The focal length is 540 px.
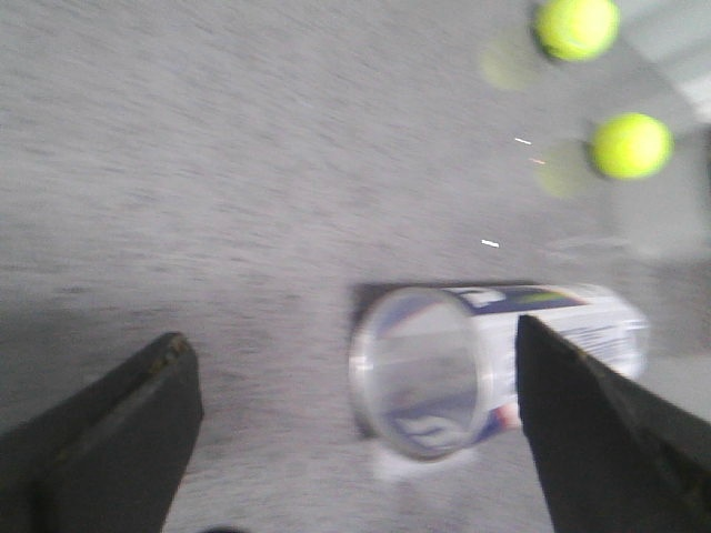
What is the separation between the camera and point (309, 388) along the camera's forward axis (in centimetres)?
24.4

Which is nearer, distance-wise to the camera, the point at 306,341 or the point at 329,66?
the point at 306,341

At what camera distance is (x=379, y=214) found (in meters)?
0.303

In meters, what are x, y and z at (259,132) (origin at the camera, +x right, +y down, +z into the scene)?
(-0.046, -0.052, 0.259)

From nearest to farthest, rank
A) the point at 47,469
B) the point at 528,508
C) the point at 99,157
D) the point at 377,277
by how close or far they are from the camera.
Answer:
the point at 47,469 < the point at 99,157 < the point at 377,277 < the point at 528,508

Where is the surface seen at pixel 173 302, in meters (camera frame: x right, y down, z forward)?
(-0.070, 0.023, 0.210)

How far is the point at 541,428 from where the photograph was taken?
103 millimetres

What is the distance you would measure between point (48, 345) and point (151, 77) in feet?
0.374

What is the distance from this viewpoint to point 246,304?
23.2cm

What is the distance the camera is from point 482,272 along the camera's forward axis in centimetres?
36.1

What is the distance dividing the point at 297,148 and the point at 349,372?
11.3 centimetres

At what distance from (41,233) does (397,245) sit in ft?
0.584

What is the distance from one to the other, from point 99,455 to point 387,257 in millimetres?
234

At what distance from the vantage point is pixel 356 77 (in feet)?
1.039

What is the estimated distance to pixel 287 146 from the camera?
26.8 cm

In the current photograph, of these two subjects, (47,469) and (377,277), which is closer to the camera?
(47,469)

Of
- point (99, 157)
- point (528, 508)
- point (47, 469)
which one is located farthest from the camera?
point (528, 508)

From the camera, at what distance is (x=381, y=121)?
1.060 ft

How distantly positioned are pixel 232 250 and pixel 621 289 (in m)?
0.414

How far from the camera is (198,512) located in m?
0.199

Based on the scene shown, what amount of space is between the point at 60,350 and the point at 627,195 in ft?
1.839

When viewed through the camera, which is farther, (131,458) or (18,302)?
(18,302)

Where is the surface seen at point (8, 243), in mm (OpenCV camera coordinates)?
(-112, 1, 177)
